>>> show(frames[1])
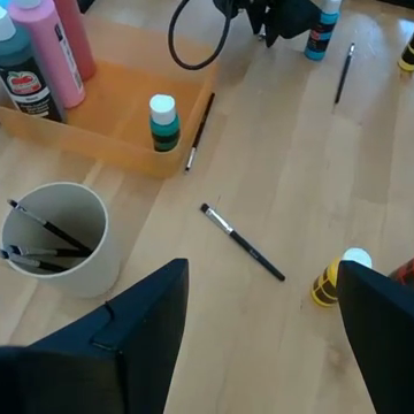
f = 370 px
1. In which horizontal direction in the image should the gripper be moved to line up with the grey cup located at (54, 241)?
left
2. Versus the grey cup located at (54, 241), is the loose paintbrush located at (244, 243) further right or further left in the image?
right
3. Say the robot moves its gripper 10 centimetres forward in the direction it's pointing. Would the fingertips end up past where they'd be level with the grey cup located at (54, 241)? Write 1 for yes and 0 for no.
0
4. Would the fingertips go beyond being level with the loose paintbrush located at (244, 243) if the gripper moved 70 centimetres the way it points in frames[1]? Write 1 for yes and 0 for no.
1
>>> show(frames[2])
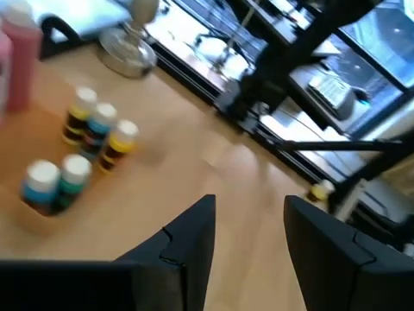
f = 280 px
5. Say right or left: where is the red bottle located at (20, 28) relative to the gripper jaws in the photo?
left
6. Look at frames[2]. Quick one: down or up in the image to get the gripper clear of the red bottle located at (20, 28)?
down
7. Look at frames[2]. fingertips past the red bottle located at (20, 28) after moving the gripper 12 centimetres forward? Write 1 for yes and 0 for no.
0
